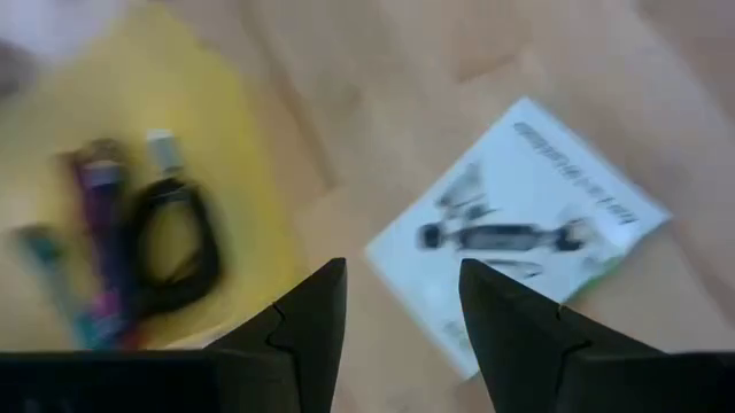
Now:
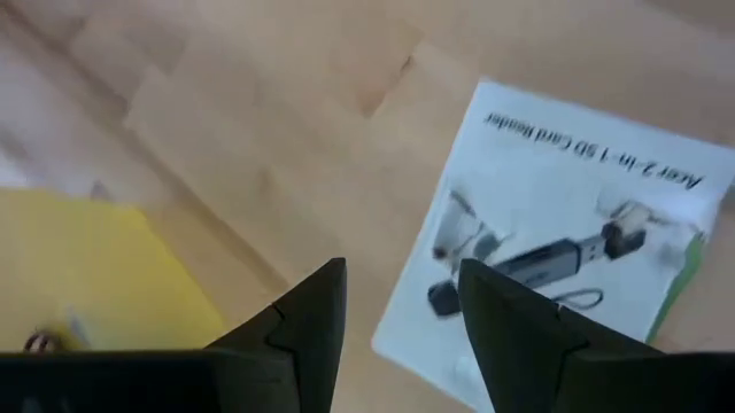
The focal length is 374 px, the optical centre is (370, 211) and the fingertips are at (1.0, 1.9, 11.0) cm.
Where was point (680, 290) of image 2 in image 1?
[591, 286]
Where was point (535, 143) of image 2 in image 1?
[537, 155]
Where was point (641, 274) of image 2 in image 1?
[570, 267]
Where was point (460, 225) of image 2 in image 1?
[466, 189]
